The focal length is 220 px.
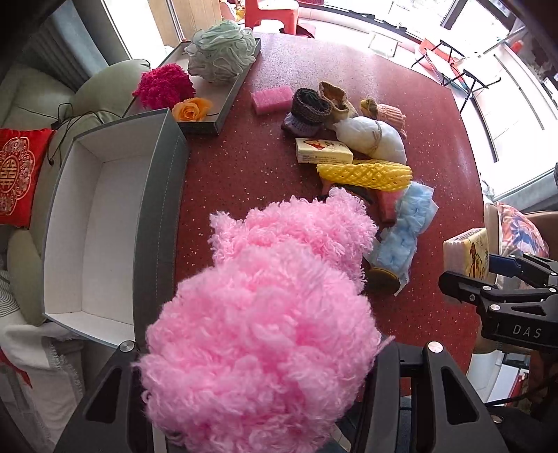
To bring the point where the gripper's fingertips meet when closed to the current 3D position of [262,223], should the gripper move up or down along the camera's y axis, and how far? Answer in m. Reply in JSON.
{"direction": "up", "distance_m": 0.041}

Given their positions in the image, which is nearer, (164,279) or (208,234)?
(164,279)

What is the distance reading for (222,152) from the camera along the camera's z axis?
0.30 metres

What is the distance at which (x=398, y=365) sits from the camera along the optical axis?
59 mm

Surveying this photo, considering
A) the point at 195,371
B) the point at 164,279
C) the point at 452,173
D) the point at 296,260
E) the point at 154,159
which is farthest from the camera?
the point at 452,173

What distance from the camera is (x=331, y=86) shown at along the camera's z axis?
250 mm

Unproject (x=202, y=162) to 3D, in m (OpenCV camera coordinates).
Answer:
(-0.117, -0.113, 0.294)

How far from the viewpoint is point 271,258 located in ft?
0.25

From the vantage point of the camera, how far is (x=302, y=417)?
4.8 cm

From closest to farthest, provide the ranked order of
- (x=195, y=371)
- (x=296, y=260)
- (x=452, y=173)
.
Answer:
(x=195, y=371) < (x=296, y=260) < (x=452, y=173)

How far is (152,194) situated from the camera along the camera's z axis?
0.634 feet

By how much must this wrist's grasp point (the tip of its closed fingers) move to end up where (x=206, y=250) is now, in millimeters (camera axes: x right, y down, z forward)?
(-96, -19, 139)

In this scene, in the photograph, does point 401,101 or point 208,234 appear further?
point 401,101

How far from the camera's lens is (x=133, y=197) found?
27.4 cm

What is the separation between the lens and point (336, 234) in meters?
0.10

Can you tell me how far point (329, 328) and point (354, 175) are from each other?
0.20m

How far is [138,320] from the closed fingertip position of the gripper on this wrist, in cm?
15.4

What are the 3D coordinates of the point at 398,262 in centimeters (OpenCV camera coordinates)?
(14.1, 3.0, 23.2)

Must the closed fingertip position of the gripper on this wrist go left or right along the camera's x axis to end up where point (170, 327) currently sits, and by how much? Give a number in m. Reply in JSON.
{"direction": "left", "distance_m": 0.037}

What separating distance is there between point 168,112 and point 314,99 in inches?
7.41

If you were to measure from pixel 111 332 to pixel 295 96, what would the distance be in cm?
43.0

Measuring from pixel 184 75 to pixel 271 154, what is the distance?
0.22 m

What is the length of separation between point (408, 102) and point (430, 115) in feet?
0.20

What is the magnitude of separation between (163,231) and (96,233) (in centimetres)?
17.8

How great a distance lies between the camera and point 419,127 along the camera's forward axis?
32.7cm

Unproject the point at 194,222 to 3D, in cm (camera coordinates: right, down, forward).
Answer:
(-11.8, -2.1, 27.6)
